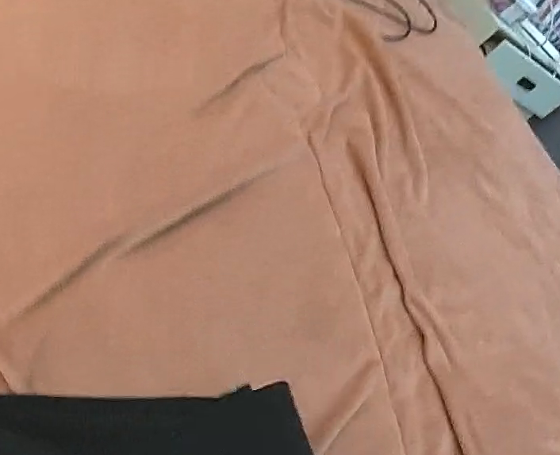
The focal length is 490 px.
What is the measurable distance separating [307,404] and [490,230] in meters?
0.263

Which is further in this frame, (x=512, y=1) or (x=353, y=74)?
(x=512, y=1)

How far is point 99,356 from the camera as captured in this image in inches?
8.16

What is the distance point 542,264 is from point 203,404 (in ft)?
1.257

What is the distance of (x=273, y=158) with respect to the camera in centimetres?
33.1

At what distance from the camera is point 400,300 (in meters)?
0.315

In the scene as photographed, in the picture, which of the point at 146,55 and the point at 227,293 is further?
the point at 146,55

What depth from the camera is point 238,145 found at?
321mm

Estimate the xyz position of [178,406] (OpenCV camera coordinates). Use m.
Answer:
(-0.044, 0.074, 0.194)

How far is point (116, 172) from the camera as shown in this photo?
26.5 centimetres

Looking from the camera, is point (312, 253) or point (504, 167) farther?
point (504, 167)

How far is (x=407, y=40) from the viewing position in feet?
1.672

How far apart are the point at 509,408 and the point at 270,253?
0.204m

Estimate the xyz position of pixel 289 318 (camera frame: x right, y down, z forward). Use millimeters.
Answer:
(5, 51, 268)

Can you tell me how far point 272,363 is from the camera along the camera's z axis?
0.808 ft

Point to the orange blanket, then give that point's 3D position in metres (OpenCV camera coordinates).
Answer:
(112,126), at (-0.100, -0.064, 0.279)

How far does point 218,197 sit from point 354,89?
183mm

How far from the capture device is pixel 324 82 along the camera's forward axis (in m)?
0.396
